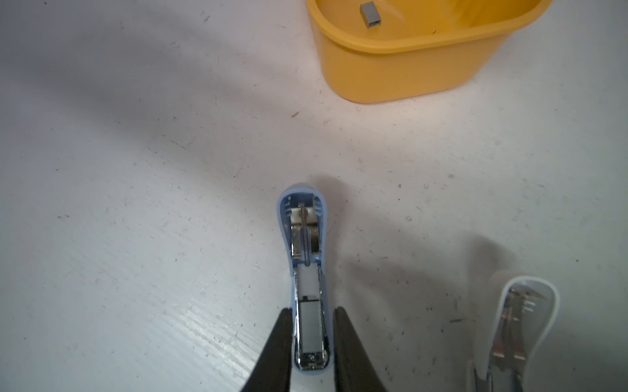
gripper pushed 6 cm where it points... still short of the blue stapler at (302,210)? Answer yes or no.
No
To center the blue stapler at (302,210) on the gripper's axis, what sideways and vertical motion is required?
Left 0.4 cm and up 2.4 cm
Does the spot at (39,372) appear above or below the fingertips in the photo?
Below
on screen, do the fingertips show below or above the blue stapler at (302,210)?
Below
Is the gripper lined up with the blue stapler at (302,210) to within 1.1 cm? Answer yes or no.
No
